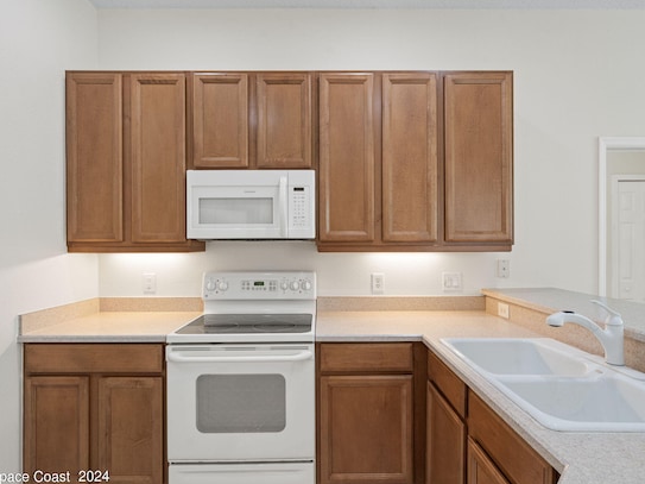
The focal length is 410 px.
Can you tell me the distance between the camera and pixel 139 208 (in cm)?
230

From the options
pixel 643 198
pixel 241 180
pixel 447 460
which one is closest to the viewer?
pixel 447 460

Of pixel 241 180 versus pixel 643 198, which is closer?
pixel 241 180

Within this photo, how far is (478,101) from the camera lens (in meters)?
2.30

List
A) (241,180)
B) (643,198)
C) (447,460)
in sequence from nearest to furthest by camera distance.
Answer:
(447,460) < (241,180) < (643,198)

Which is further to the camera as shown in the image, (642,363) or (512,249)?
(512,249)

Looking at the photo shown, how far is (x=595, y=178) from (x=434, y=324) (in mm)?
1519

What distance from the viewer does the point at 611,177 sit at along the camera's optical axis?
3.73 meters

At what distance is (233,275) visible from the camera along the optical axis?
2.50 meters

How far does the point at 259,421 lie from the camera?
1.96 meters

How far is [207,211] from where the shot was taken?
2.29 meters

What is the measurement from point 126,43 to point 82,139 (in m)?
0.80

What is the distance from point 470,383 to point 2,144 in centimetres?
221

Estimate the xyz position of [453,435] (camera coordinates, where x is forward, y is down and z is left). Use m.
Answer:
(1.60, 0.77, -0.52)

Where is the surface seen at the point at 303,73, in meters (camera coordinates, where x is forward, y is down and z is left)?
(2.31, -0.95, 0.11)

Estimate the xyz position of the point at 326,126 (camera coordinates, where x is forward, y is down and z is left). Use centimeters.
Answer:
(230, -65, -2)

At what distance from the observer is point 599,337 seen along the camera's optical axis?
4.65ft

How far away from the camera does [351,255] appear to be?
2640 mm

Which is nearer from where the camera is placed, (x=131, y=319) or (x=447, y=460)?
(x=447, y=460)

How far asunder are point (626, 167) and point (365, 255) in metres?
2.85

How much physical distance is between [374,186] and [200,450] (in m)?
1.62

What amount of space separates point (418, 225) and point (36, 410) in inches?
85.8

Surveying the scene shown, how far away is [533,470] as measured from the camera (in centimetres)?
99
